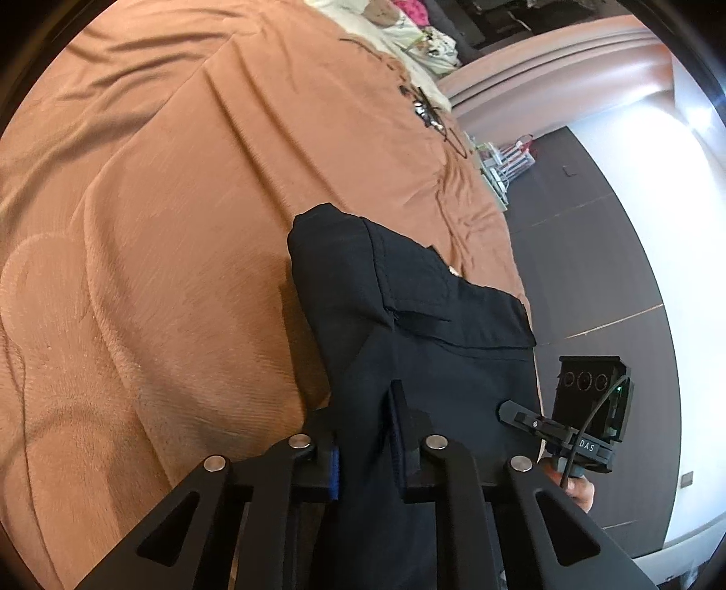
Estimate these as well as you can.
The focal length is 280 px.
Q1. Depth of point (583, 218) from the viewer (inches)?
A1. about 45.0 in

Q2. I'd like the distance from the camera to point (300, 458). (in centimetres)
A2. about 7.2 cm

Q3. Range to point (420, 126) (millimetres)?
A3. about 403 mm

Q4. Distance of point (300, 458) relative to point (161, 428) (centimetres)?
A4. about 6.3 cm

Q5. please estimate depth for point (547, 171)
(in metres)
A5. about 1.297 m

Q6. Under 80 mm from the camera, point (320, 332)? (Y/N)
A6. N

